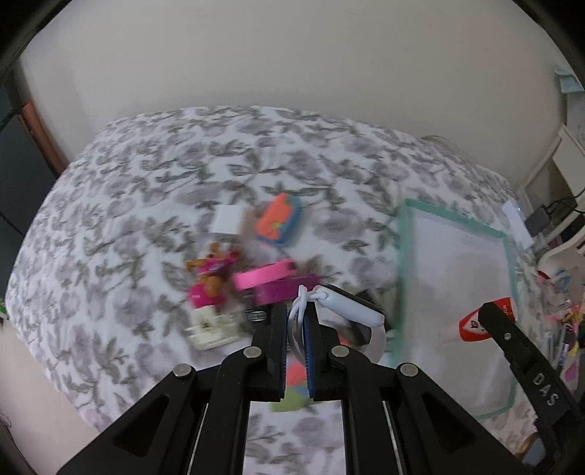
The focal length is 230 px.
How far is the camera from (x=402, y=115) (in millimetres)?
405

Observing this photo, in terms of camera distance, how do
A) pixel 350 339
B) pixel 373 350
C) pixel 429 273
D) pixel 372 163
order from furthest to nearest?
pixel 372 163, pixel 429 273, pixel 350 339, pixel 373 350

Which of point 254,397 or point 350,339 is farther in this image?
point 350,339

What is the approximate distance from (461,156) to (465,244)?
0.941ft

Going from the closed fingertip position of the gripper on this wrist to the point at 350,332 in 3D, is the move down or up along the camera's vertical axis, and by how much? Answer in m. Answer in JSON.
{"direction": "down", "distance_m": 0.056}

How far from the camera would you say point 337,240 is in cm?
28.6

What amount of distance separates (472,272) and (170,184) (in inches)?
20.08

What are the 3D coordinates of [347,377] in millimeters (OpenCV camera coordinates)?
(19, 43, 66)

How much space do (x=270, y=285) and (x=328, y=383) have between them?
14.8 centimetres

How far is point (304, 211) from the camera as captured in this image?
1.003ft

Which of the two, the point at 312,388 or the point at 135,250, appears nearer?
the point at 312,388

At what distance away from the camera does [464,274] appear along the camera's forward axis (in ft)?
0.853

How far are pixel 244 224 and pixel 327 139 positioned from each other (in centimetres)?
24.5

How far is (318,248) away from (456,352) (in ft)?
0.771

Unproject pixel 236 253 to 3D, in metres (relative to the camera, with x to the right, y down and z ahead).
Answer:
(-0.066, 0.002, 0.265)

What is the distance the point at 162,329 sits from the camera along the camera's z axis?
0.742 feet

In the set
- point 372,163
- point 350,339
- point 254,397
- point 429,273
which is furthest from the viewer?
point 372,163

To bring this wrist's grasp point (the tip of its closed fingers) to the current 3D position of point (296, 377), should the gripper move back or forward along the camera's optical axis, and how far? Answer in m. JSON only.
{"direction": "forward", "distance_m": 0.063}

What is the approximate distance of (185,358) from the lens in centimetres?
21.3

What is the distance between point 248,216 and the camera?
28.0 cm

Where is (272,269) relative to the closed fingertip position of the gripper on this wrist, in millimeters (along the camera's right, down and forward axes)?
(-18, -17, 87)

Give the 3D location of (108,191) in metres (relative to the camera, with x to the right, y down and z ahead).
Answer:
(-0.370, -0.121, 0.332)

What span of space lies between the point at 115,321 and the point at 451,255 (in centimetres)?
48.5

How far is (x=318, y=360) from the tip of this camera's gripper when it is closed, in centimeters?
5.5

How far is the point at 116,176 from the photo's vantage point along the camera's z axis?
13.80 inches

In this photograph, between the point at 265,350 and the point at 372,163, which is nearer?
the point at 265,350

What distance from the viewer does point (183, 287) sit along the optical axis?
0.252 metres
